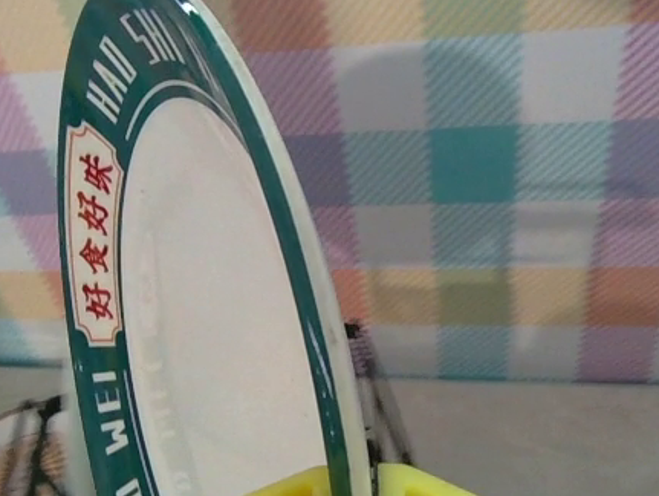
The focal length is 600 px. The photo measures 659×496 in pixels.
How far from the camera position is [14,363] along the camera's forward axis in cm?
94.4

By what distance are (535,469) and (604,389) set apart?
0.494 feet

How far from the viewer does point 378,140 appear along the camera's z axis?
62.0 cm

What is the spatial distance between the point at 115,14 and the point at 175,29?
3.3 cm

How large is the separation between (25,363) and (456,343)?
2.180ft

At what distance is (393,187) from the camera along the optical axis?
2.131 feet

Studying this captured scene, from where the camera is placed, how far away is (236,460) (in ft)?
0.59

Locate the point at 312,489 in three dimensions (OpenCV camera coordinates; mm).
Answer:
(-2, 33, 80)

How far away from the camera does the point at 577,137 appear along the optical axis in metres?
0.58

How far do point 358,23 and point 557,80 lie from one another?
0.625 ft

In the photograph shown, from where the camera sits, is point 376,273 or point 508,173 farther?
point 376,273

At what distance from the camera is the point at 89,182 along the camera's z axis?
208 mm

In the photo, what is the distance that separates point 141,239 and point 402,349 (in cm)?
61.6

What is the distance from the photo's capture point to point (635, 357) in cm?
72.6

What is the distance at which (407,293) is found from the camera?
2.395 feet

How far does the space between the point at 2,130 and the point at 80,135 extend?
22.99 inches

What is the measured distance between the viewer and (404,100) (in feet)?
1.94

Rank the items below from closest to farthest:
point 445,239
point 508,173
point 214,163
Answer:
point 214,163, point 508,173, point 445,239

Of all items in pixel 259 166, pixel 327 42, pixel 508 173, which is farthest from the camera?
pixel 508 173

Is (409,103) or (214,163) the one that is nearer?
(214,163)

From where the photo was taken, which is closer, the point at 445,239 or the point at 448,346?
the point at 445,239

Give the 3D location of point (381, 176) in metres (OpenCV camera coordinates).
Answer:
(0.056, -0.075, 0.645)

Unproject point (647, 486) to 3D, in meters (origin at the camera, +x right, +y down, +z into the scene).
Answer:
(0.338, 0.253, 0.615)
